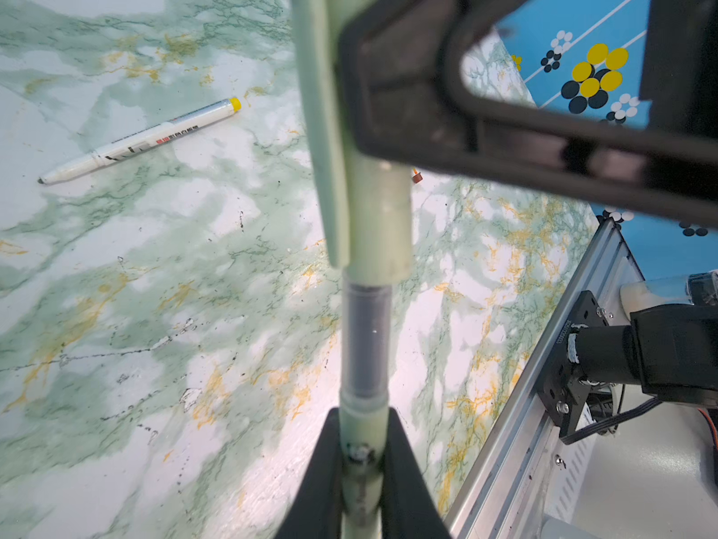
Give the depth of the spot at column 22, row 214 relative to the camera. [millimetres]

The depth is 159 mm.

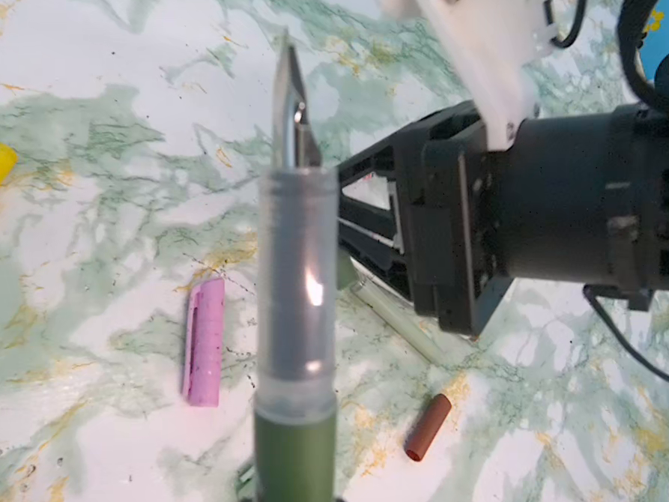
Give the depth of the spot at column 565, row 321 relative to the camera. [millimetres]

The depth is 456 mm.

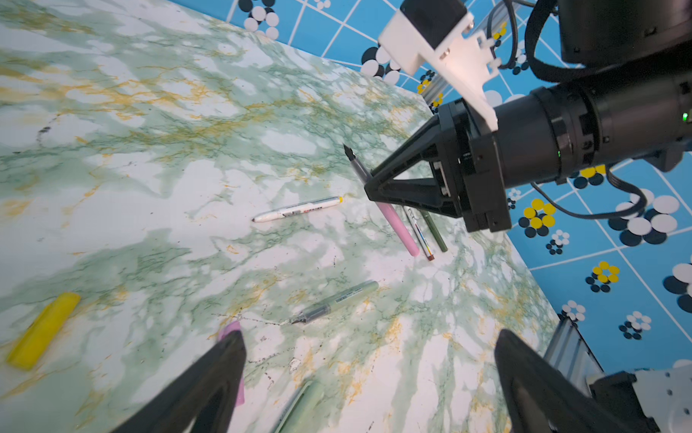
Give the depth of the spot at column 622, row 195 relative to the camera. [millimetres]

The depth is 514 mm.

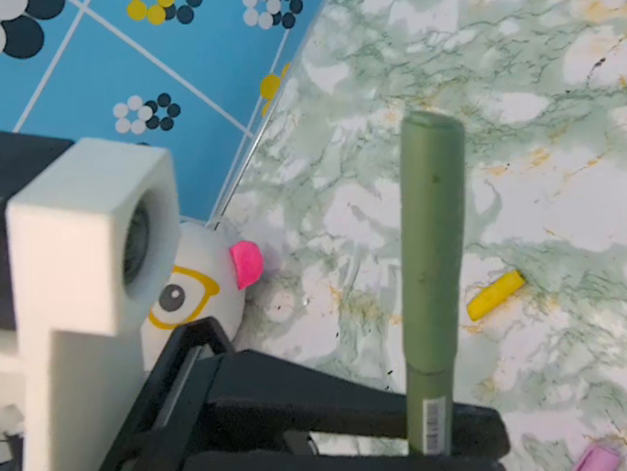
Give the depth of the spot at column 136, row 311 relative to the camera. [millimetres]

The depth is 139 mm.

